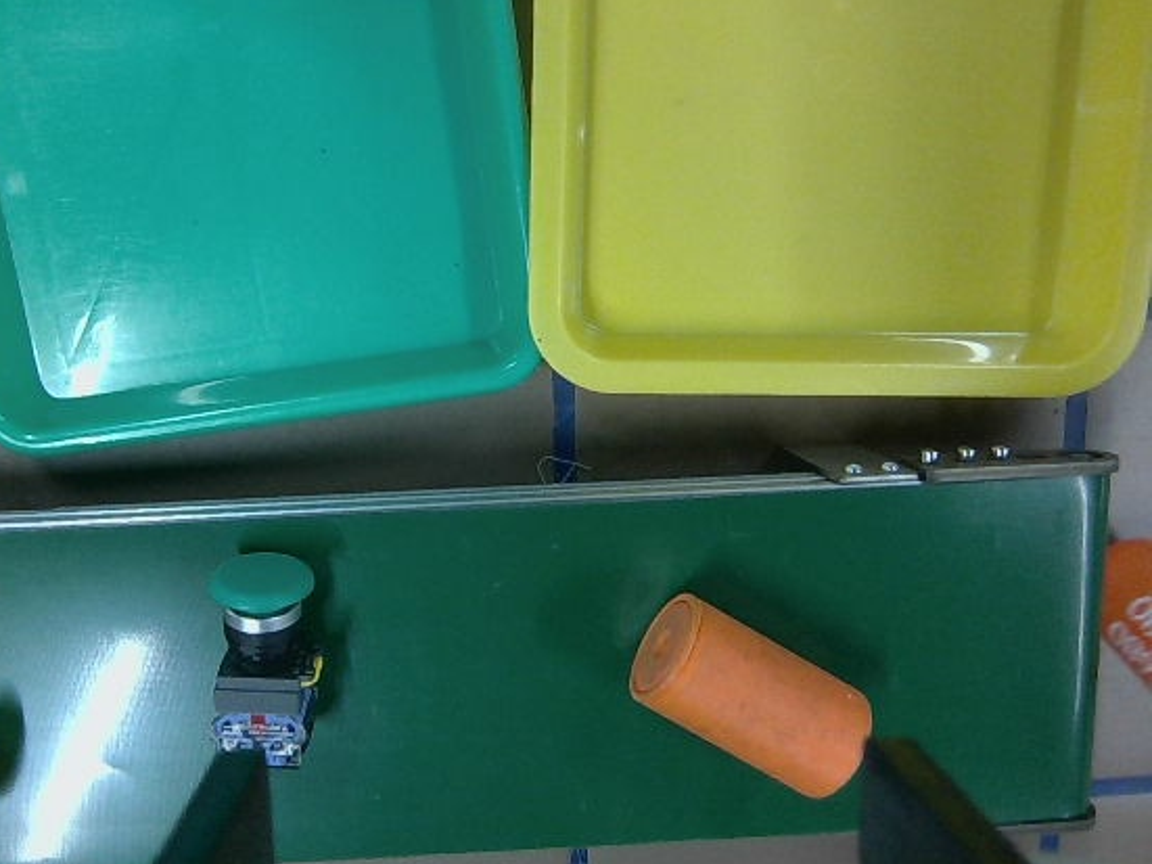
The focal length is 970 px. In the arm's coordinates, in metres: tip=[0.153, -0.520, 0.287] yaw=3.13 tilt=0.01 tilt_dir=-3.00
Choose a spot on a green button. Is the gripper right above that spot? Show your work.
Green button: at (258, 582)
Spot straight below the gripper: (512, 501)
Error right in the image ≈ -0.098 m
Error up in the image ≈ -0.027 m
Image right, in the arm's axes = (cos(yaw), sin(yaw)) = (cos(3.13), sin(3.13)) = (-1.000, 0.012)
Image up, in the arm's axes = (-sin(yaw), cos(yaw)) = (-0.012, -1.000)
Move = error right × image right + error up × image up = -0.098 × (-1.000, 0.012) + (-0.027) × (-0.012, -1.000) = (0.098, 0.026) m
Target = tip + move = (0.153, -0.520) + (0.098, 0.026) = (0.251, -0.494) m
Distance to move = √(0.098² + 0.026²) = 0.101 m
Lined up (within 0.02 m)? 0.101 ≥ 0.02, so no
